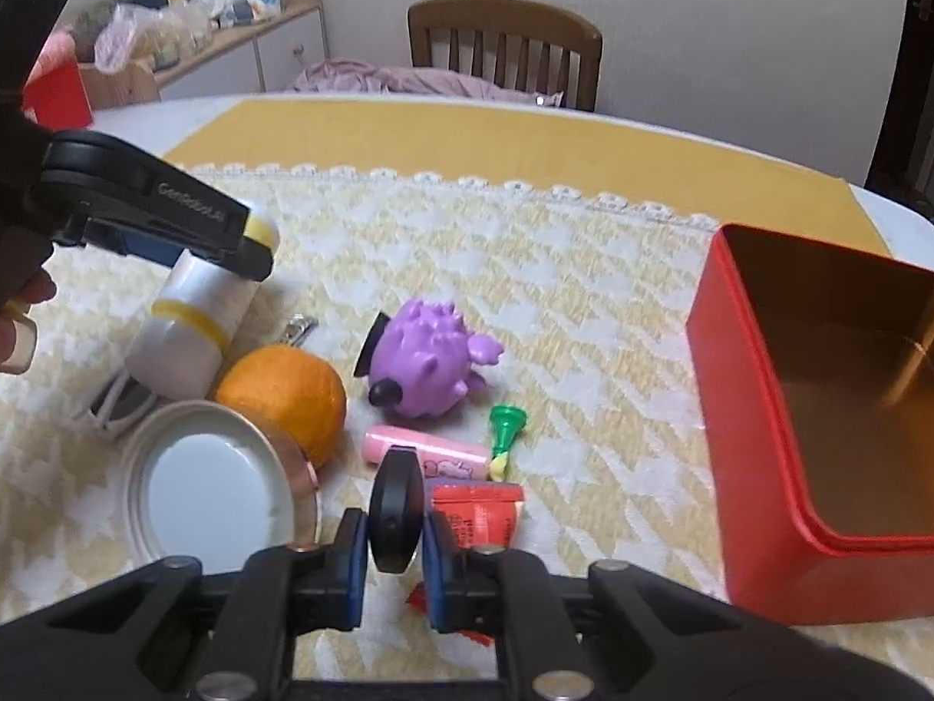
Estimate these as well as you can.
### If the image centre were the origin and the x-axis pointed left, would the bottle near (x=198, y=311)'s x value be negative or positive?
positive

### Which way should a wrist camera swing, right or left, to re-center its view from the purple toy to the bottle near (x=198, y=311)?
left

### If objects were handed over in order from the top of the image to the bottom, which of the bottle near (x=198, y=311) or the pink bar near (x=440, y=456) would be handed over first?
the bottle

